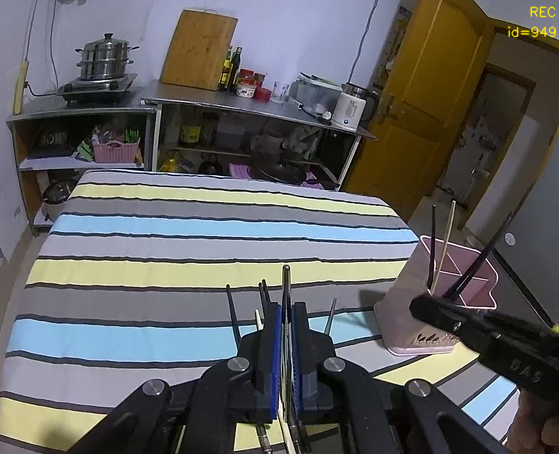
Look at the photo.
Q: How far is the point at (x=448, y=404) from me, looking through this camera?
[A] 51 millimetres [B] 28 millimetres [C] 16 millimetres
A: A
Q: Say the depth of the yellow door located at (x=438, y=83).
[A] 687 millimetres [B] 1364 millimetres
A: B
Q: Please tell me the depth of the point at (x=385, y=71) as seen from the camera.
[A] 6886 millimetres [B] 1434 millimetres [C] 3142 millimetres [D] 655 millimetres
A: B
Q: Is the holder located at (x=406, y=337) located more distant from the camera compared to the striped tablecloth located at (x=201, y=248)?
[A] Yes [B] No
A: B
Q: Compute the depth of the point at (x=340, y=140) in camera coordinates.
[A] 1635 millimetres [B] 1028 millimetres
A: A
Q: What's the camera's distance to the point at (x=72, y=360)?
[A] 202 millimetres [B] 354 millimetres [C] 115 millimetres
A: A
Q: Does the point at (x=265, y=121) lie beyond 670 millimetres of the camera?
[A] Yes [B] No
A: A
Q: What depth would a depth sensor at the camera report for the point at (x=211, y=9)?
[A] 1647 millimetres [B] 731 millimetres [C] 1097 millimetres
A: C
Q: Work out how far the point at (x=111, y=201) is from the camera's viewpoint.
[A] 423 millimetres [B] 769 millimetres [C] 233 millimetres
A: A
